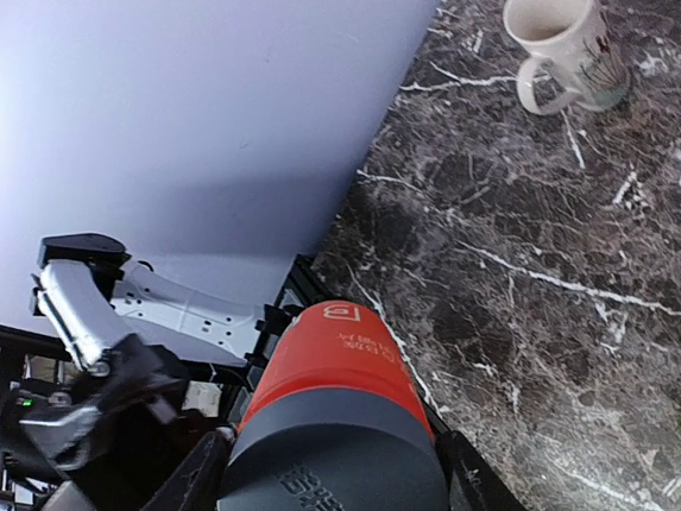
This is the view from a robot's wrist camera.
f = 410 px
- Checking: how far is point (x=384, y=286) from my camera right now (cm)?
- 56.5 centimetres.
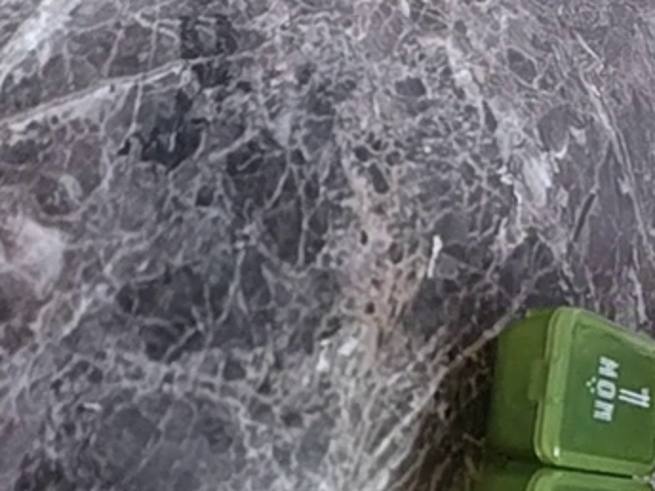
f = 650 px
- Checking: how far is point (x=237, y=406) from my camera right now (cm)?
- 9.9 centimetres.
